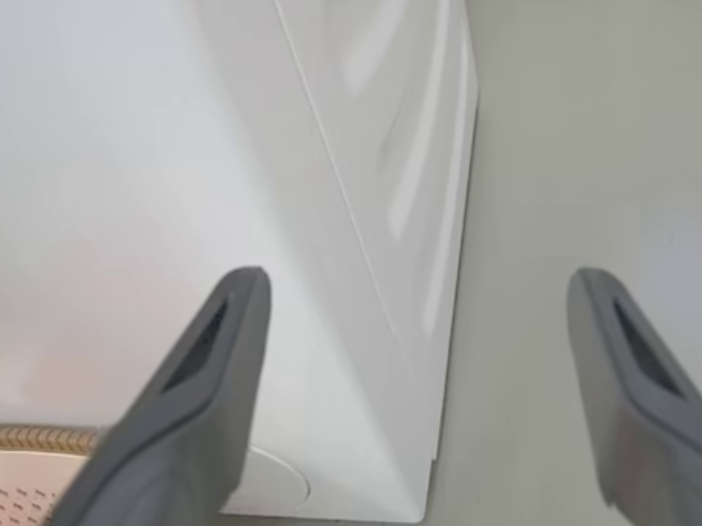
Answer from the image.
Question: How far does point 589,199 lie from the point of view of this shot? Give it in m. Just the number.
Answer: 0.656

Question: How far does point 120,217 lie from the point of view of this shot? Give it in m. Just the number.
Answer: 0.282

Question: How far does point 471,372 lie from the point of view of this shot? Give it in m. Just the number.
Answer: 0.563

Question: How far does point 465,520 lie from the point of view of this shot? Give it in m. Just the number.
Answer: 0.489

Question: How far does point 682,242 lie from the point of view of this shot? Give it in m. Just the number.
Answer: 0.598

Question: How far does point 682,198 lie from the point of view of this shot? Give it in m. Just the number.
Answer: 0.630

